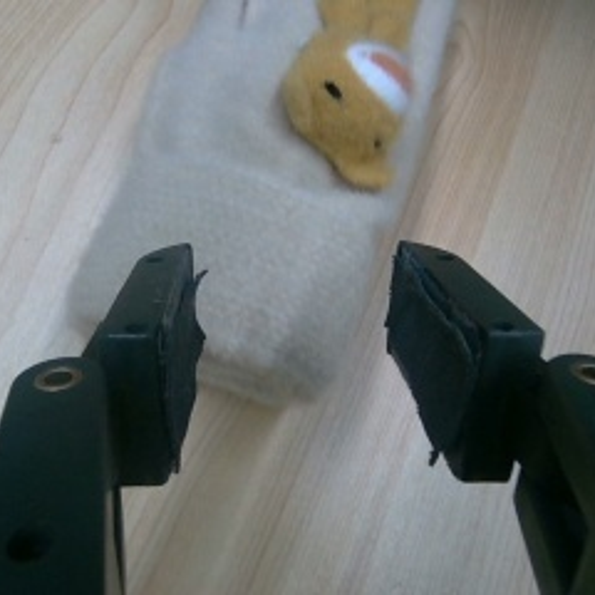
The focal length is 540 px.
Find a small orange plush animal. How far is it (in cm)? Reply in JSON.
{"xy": [348, 90], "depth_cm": 14.2}
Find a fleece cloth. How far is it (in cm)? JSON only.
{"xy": [229, 189], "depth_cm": 15.6}
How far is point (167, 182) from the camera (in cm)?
16.2
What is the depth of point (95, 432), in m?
0.064
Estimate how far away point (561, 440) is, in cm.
6.7
